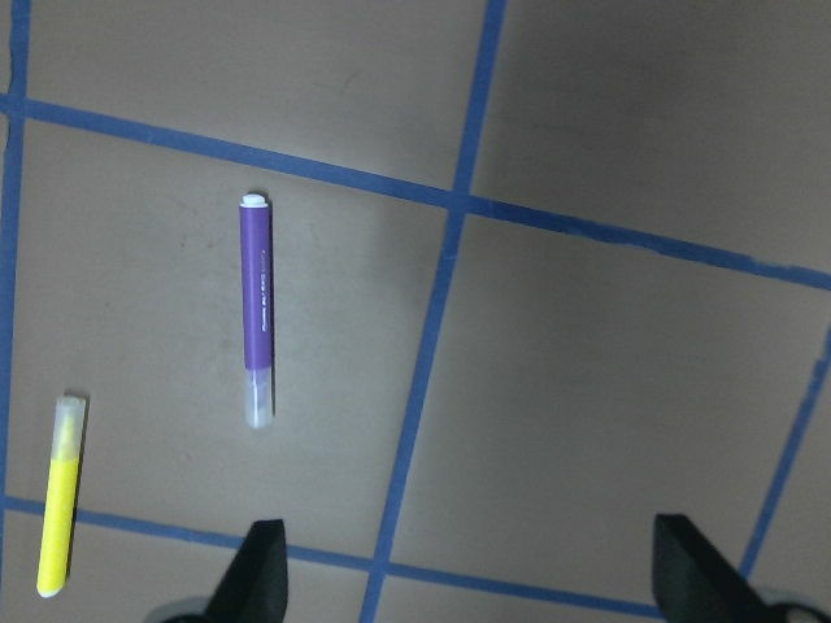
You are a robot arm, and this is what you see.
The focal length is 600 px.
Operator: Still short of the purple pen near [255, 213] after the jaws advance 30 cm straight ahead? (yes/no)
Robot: No
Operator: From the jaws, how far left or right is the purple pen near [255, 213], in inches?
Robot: Roughly 4.1 in to the left for the purple pen near [255, 213].
